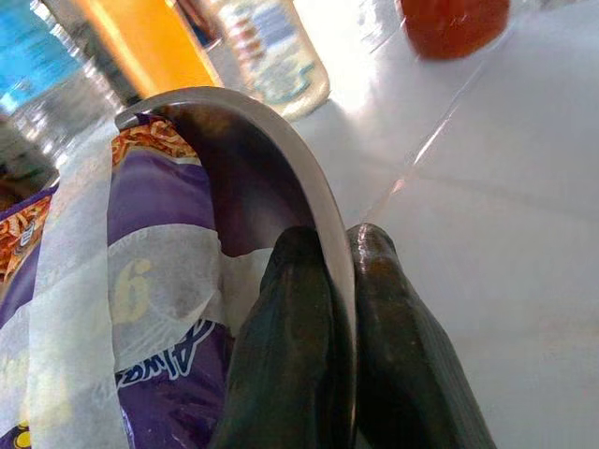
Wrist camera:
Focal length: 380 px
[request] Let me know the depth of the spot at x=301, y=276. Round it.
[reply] 7 cm
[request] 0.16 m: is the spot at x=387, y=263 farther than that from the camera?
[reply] no
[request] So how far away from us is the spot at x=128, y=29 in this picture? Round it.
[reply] 24 cm
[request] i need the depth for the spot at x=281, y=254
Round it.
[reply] 8 cm
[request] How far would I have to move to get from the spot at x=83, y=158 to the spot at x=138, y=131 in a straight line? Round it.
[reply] 2 cm
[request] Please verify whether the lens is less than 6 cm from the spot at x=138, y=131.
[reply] no
